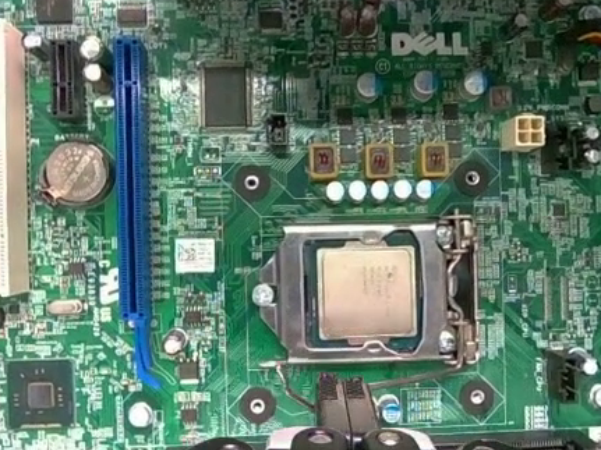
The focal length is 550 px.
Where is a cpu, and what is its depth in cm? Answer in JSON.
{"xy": [364, 289], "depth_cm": 18.2}
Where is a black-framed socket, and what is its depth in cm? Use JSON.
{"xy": [279, 301], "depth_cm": 18.5}
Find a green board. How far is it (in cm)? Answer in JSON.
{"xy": [181, 91], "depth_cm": 18.6}
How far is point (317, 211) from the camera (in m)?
0.188
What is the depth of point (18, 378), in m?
0.182
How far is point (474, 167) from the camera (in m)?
0.190
